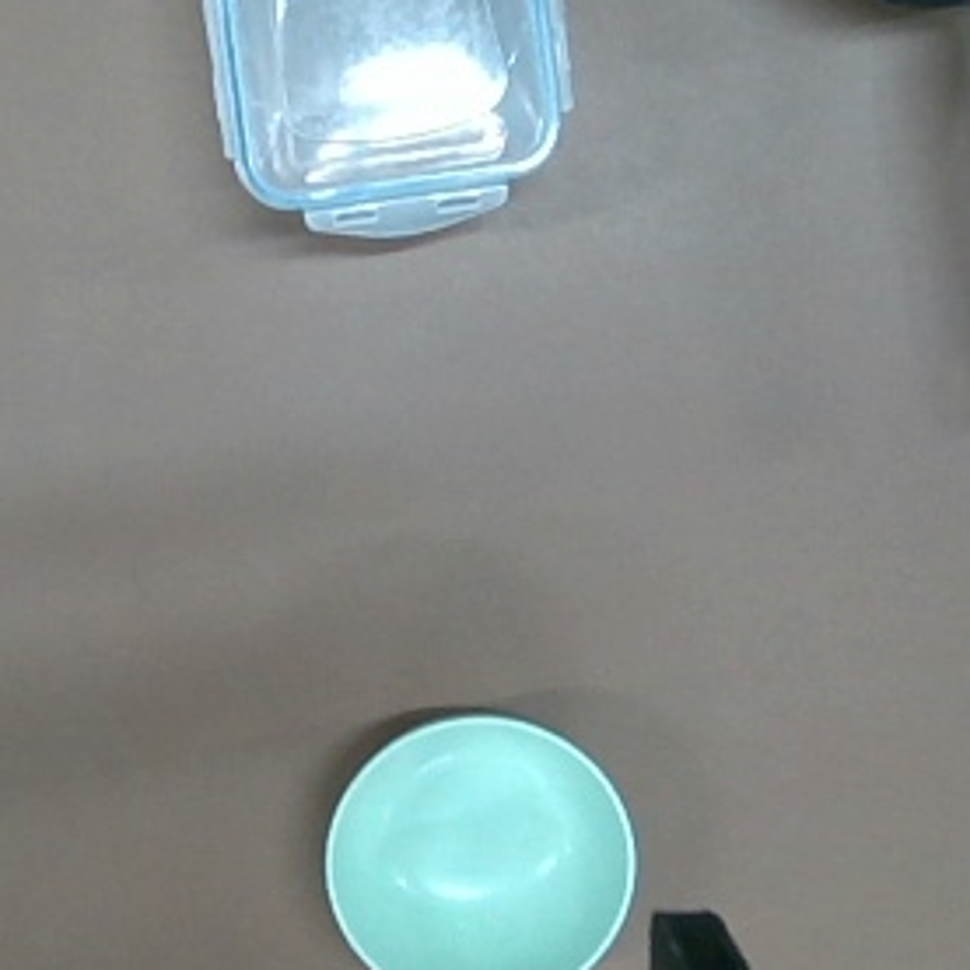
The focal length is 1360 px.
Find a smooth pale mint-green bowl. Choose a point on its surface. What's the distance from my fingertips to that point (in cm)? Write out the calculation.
Where the fingertips would meet: at (252, 940), depth ~ 16.4 cm
Smooth pale mint-green bowl: at (477, 845), depth ~ 63.8 cm
Forward = object depth - fingertip depth = 63.8 - 16.4 = 47.4 cm
Right of the fingertips ~ 7.5 cm
Down from the fingertips ~ 12.8 cm
Distance = sqrt(forward**2 + right**2 + down**2) = sqrt(47.4**2 + 7.5**2 + 12.8**2) = 49.7 cm
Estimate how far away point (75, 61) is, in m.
0.60
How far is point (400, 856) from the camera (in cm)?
63.5
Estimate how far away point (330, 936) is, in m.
0.65
